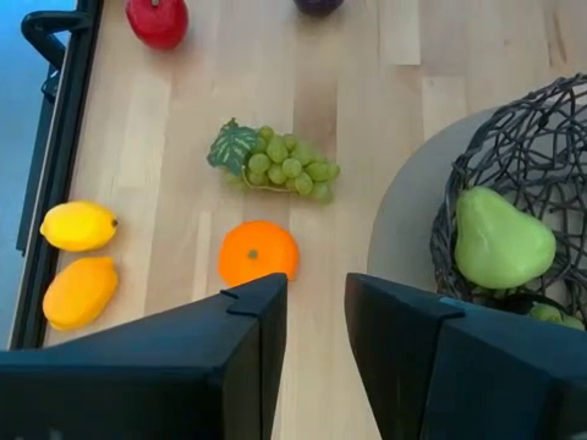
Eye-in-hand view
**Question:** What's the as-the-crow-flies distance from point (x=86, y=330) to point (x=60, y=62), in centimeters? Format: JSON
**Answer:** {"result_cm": 34.2}

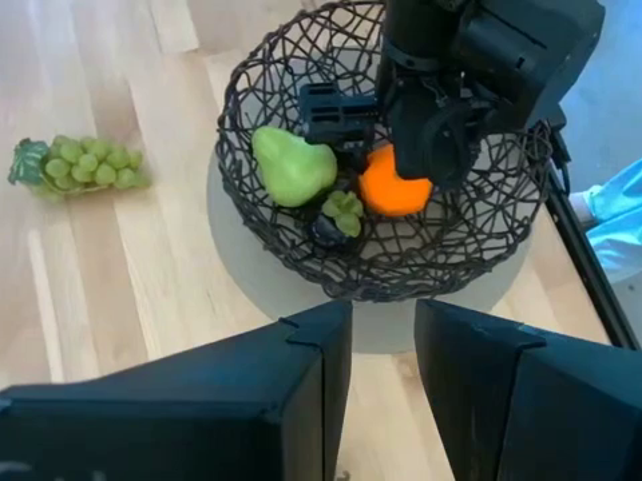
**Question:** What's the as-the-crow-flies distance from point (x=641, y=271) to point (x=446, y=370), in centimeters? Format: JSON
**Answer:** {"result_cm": 156.7}

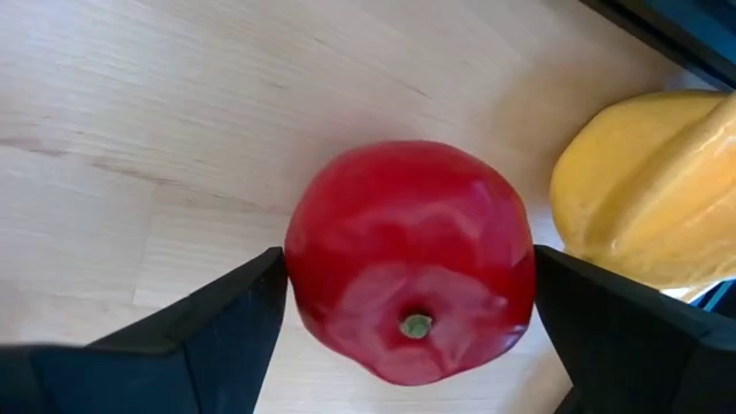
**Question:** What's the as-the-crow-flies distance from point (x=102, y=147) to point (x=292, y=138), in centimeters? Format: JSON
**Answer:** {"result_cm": 5.3}

